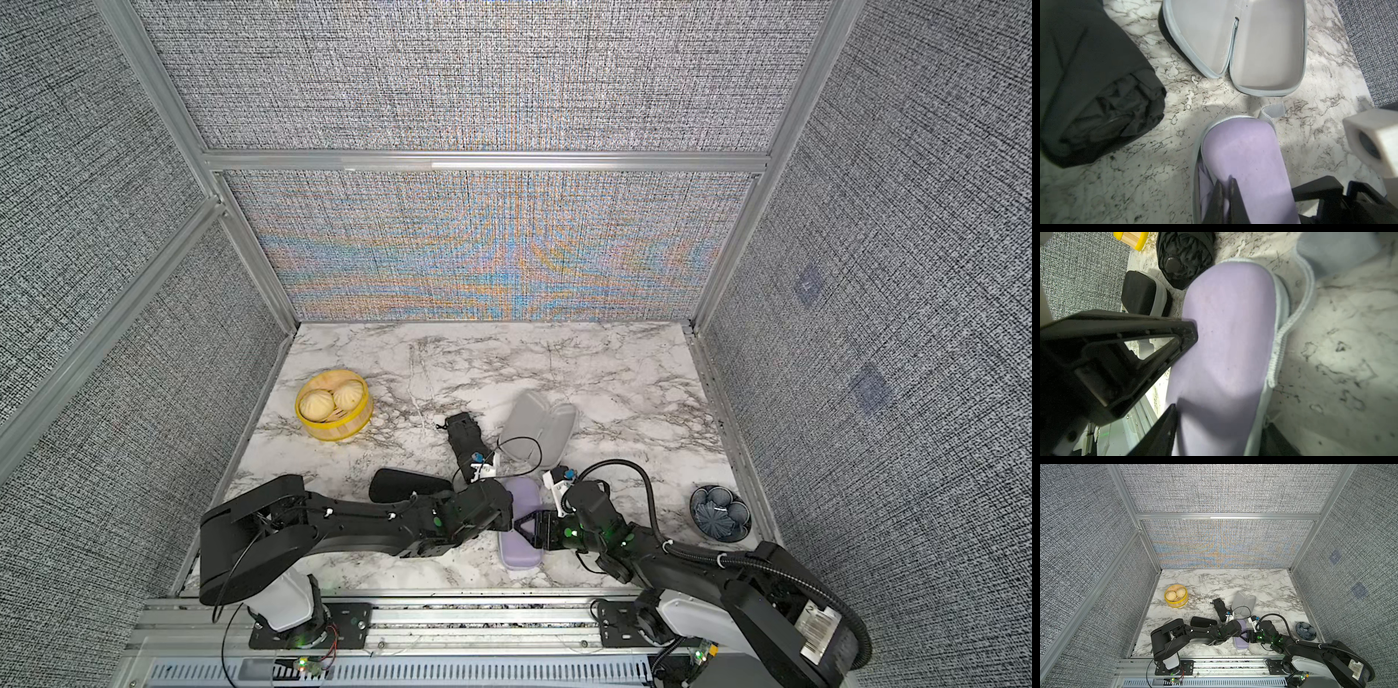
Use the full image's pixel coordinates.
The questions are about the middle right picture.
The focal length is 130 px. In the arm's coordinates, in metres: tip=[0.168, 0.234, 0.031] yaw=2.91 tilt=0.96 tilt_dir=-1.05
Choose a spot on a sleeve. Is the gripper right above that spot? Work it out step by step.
Sleeve: pixel (1226, 348)
Going straight down, the gripper lands at: (1215, 412)
Error right in the picture ≈ 0.022 m
Error up in the picture ≈ 0.042 m
Picture right, in the arm's axes = (cos(yaw), sin(yaw)) = (cos(2.91), sin(2.91)) = (-0.973, 0.230)
Picture up, in the arm's axes = (-sin(yaw), cos(yaw)) = (-0.230, -0.973)
Move = error right * picture right + error up * picture up = 0.022 * (-0.973, 0.230) + 0.042 * (-0.230, -0.973) = (-0.031, -0.036) m
New position = tip + move = (0.168, 0.234) + (-0.031, -0.036) = (0.137, 0.198) m
Distance to move = sqrt((-0.031)^2 + (-0.036)^2) = 0.048 m
Lined up (within 0.02 m)? 0.048 >= 0.02, so no
